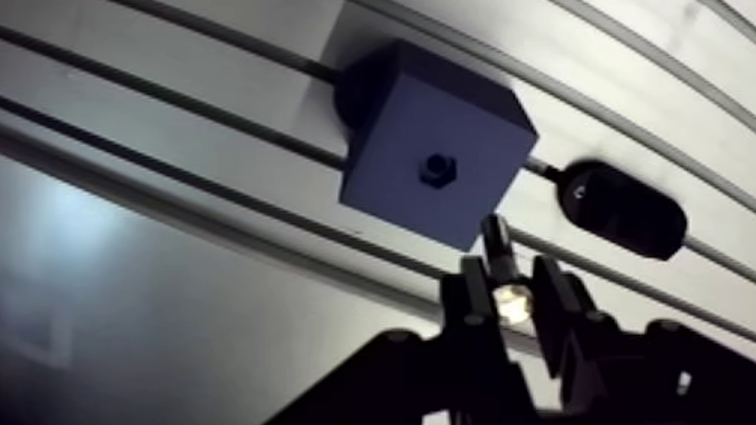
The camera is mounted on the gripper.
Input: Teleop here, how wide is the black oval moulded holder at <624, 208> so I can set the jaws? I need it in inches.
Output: 1.8 inches.
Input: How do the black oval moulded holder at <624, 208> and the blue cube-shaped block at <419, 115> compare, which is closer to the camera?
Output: The blue cube-shaped block.
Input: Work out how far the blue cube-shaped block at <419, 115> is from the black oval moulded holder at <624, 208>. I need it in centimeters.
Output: 16.9 centimeters.
